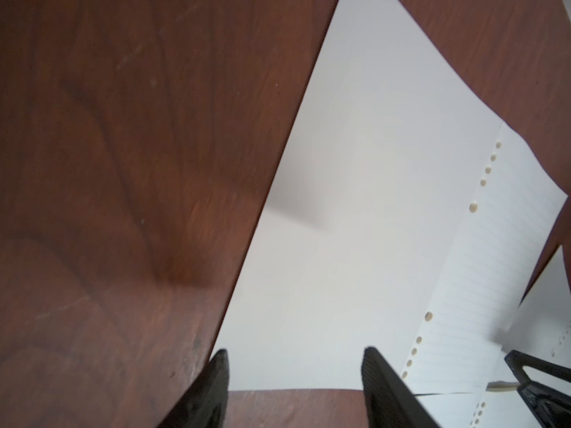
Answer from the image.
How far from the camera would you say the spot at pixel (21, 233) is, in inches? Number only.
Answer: 3.7
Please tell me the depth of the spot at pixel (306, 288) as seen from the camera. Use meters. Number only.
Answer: 0.143
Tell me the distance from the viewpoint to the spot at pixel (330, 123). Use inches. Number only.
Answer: 5.1
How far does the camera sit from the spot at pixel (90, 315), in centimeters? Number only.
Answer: 10.8
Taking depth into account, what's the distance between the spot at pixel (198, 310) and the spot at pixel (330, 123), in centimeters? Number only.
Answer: 11.4
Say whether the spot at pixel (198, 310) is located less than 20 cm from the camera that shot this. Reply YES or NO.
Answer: YES.
